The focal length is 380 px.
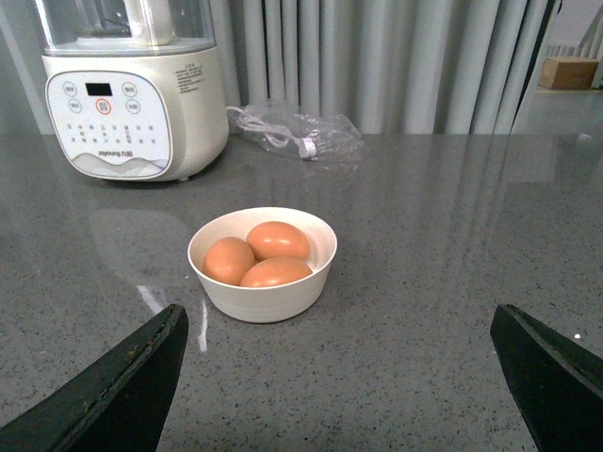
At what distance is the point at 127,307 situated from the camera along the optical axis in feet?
0.991

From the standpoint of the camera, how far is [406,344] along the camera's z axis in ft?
0.876

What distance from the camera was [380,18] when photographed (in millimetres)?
621

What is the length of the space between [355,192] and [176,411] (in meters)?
0.341

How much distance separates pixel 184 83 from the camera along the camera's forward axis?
1.459ft

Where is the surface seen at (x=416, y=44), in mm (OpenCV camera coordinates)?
(202, -329, 659)

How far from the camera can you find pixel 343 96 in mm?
703

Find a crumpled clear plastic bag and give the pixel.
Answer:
[297,132]

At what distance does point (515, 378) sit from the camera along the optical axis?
9.0 centimetres

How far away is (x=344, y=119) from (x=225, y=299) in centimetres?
45.2

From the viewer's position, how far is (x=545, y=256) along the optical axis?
35.8cm

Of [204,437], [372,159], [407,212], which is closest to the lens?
[204,437]

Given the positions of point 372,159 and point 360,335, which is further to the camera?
point 372,159

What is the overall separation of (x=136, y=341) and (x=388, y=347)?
0.702ft

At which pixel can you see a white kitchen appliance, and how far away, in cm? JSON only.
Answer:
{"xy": [132, 94], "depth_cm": 42.2}

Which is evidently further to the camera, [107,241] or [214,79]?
[214,79]

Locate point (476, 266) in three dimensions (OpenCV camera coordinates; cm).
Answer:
(16.1, 3.3, 34.7)

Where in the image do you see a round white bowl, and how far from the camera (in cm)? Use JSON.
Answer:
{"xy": [266, 304], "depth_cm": 26.2}

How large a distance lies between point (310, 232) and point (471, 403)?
17.6 centimetres

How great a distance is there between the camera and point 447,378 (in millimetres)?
242
